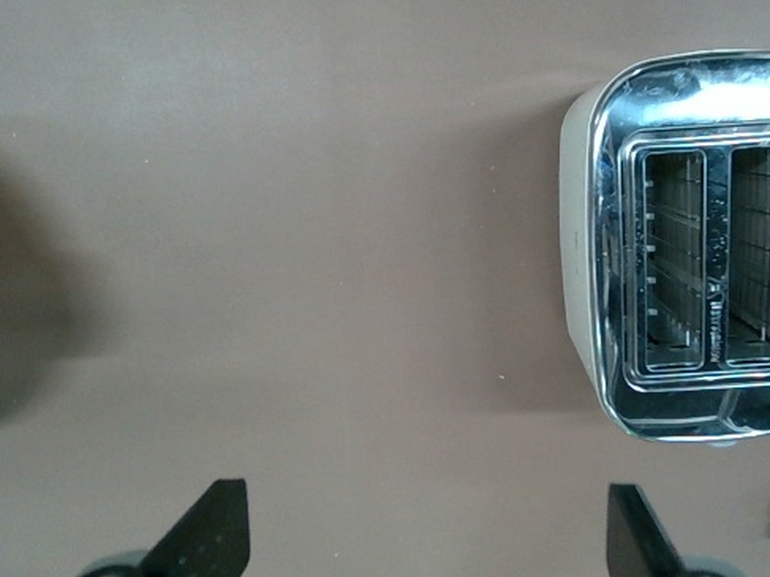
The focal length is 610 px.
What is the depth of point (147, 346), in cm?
57.7
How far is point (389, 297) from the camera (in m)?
0.567
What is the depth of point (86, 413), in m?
0.589
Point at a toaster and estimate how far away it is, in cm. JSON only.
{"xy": [707, 239], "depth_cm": 37.7}
